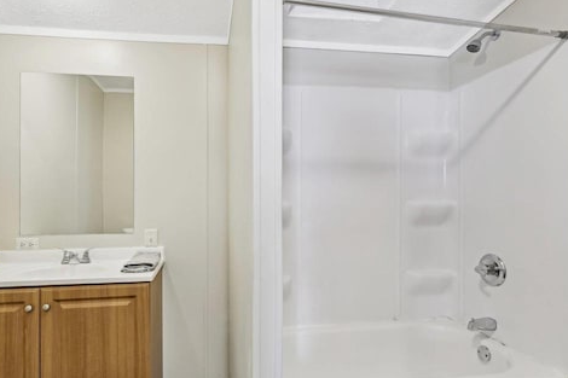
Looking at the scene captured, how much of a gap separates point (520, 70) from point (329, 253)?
53.3 inches

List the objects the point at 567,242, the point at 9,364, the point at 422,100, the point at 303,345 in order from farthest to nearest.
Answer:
the point at 422,100
the point at 303,345
the point at 567,242
the point at 9,364

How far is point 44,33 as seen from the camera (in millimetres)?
2034

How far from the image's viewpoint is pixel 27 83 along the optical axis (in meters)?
2.00

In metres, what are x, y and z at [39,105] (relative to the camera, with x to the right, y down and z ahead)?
(-1.54, -0.52, 2.01)

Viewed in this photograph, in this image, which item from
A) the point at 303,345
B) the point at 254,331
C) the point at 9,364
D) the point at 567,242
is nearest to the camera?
the point at 254,331

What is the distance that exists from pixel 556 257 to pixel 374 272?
87 centimetres

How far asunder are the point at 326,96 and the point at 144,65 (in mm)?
1189

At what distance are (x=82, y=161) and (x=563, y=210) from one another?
2.58m

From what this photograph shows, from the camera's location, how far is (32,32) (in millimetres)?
2015

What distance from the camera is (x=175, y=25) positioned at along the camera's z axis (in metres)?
2.13

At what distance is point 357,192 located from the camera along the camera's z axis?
217 cm

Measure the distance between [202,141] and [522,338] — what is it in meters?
2.08

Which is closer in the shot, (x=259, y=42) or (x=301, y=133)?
(x=259, y=42)

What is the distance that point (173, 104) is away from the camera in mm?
2194

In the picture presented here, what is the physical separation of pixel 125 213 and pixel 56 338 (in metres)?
0.86

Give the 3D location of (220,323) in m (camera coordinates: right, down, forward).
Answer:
(-0.43, 0.89, 2.14)

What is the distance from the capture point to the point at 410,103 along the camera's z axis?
2274mm

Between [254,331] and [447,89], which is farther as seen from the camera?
[447,89]

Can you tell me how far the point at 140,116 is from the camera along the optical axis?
2.14 m

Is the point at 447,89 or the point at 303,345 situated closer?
the point at 303,345

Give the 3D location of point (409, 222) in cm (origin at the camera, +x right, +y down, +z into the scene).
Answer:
(79, 23, 222)

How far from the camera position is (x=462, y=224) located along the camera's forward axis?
2.22 m
